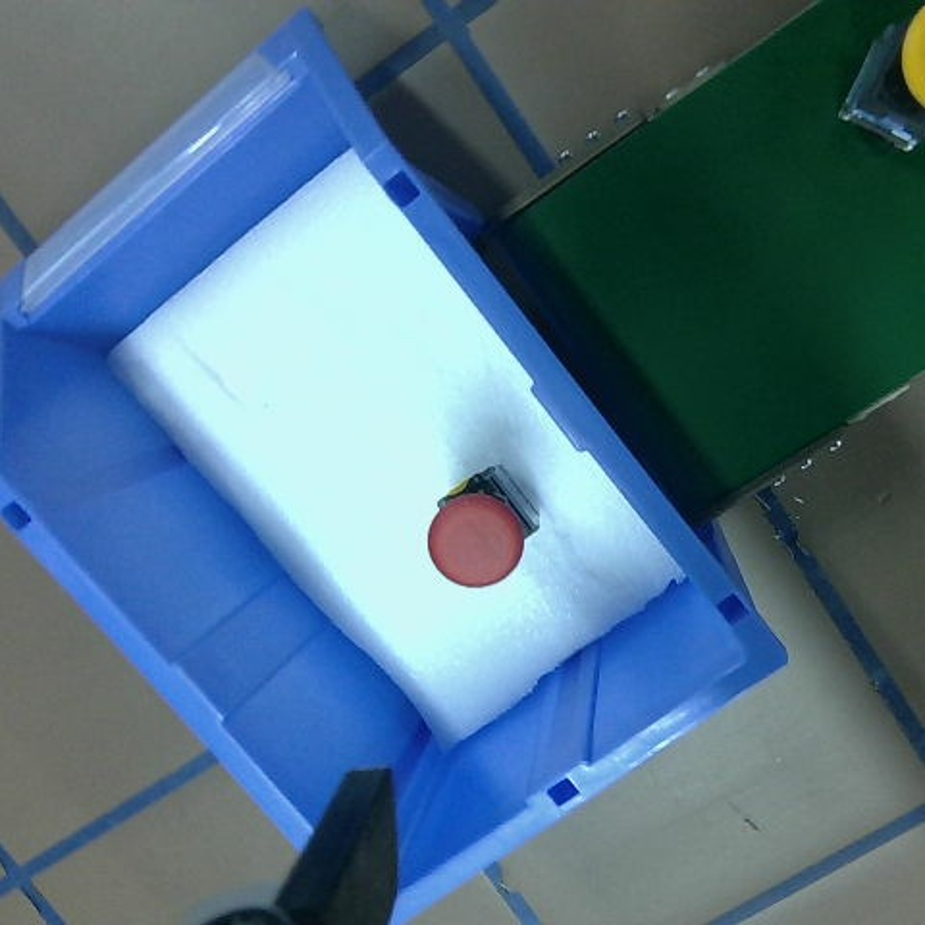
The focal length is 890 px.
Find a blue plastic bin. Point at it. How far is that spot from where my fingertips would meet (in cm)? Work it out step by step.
Where the fingertips would meet: at (660, 786), depth ≈ 16.0 cm
Blue plastic bin: at (81, 473), depth ≈ 36.5 cm
Ahead = object depth - fingertip depth = 36.5 - 16.0 = 20.5 cm
Right of the fingertips ≈ -22.1 cm
Down from the fingertips ≈ -5.5 cm
Distance = sqrt(ahead^2 + right^2 + down^2) = sqrt(20.5^2 + (-22.1)^2 + (-5.5)^2) = 30.6 cm
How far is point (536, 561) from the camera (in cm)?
43.1
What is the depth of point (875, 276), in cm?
36.6
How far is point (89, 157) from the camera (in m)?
0.437
